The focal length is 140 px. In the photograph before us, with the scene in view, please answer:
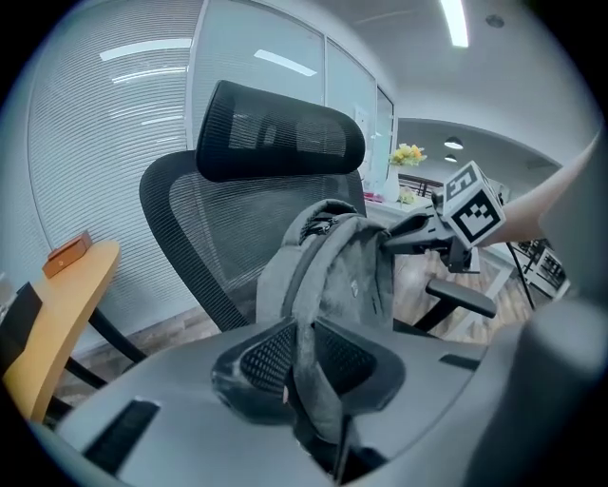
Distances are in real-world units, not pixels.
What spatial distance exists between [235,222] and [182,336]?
3.494ft

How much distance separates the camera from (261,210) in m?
0.25

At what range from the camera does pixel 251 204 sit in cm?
23.2

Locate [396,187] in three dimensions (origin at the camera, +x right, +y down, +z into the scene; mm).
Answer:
(525, -317, 691)

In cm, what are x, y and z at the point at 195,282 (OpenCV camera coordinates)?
(-15.5, 5.4, 17.3)

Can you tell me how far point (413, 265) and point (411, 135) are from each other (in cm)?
303.6

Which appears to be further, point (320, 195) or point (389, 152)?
point (389, 152)

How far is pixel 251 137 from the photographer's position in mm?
170

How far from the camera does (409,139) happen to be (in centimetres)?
233.9

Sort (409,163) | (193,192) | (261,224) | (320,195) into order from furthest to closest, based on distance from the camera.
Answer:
(409,163) → (320,195) → (261,224) → (193,192)

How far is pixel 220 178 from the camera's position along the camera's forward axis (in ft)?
0.57

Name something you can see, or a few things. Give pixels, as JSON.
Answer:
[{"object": "armrest", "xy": [460, 297]}, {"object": "backpack", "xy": [337, 270]}]

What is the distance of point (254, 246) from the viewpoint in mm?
243

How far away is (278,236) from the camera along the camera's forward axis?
10.70 inches

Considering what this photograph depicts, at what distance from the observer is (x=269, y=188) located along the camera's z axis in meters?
0.25

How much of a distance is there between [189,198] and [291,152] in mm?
185

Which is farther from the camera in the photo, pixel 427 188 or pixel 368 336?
pixel 427 188

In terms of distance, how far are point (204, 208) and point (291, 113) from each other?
22.5 cm
